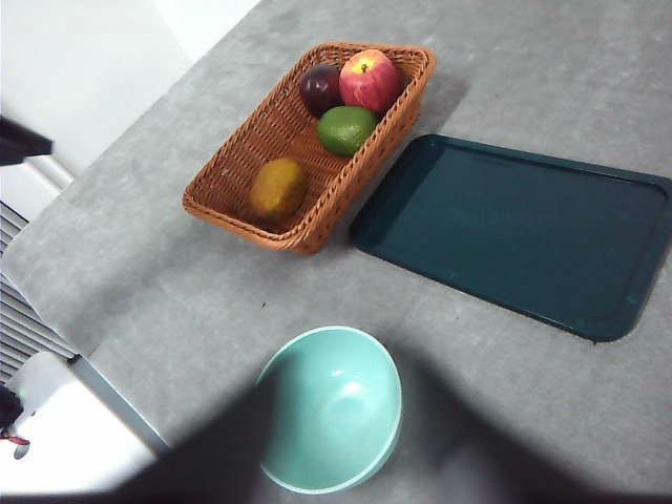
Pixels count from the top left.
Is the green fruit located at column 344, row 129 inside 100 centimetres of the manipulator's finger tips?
Yes.
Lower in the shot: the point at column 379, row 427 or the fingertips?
The point at column 379, row 427.
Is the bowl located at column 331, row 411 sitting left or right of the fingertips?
left
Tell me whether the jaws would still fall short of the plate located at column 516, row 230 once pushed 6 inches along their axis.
Yes.
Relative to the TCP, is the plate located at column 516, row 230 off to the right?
Yes.
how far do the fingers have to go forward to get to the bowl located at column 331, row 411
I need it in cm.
21.0
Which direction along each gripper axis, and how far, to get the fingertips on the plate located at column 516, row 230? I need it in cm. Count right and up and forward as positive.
15.5, -6.6, 30.1
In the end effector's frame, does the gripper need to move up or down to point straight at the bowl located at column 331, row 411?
down
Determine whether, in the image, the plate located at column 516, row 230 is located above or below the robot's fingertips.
Above.
